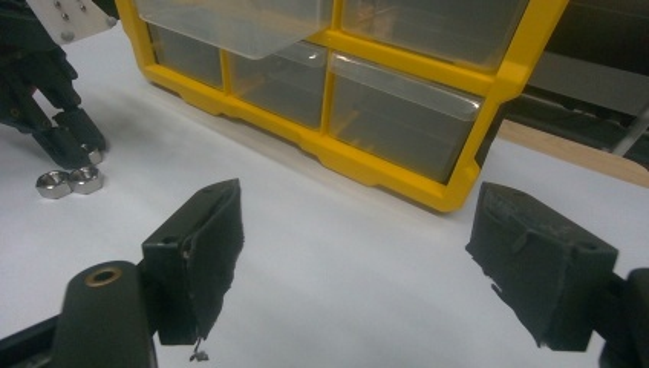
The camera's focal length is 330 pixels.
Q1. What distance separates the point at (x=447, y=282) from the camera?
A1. 23.4 centimeters

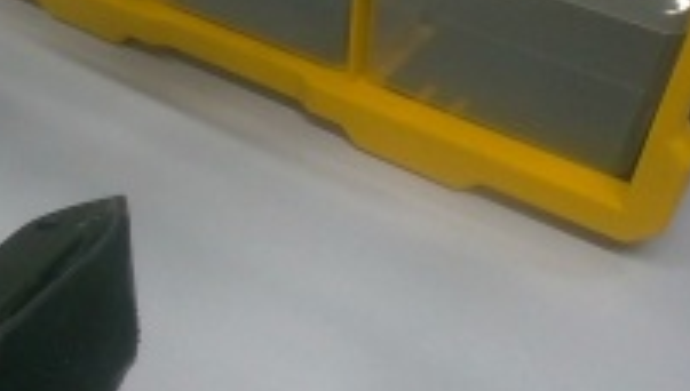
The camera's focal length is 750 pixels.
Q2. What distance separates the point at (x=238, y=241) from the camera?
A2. 27.6 centimeters

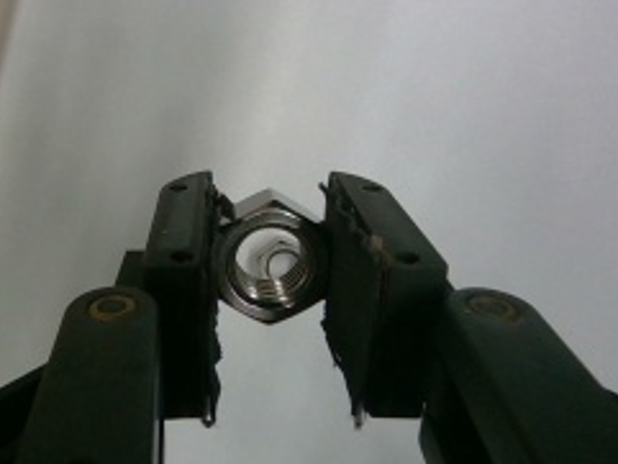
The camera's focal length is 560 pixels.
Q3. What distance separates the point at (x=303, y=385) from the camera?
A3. 24.6 centimeters

